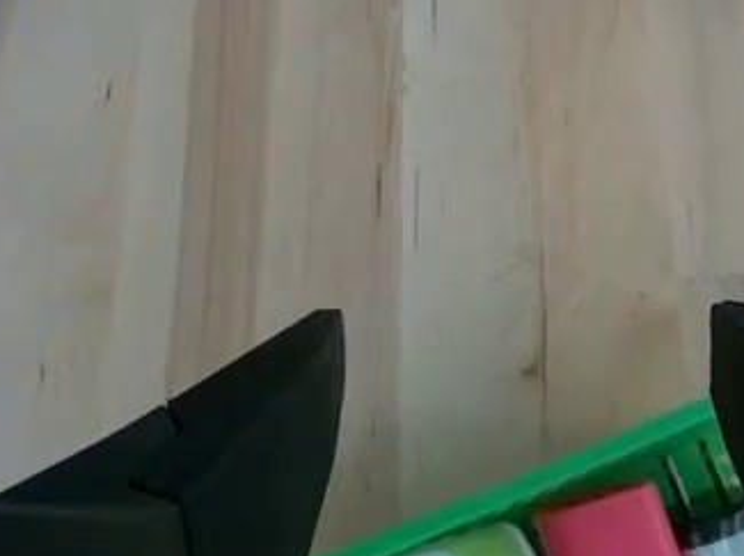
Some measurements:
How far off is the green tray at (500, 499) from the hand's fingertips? Distance is 79 millimeters.
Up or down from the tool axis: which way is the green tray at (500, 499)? Move the gripper down.
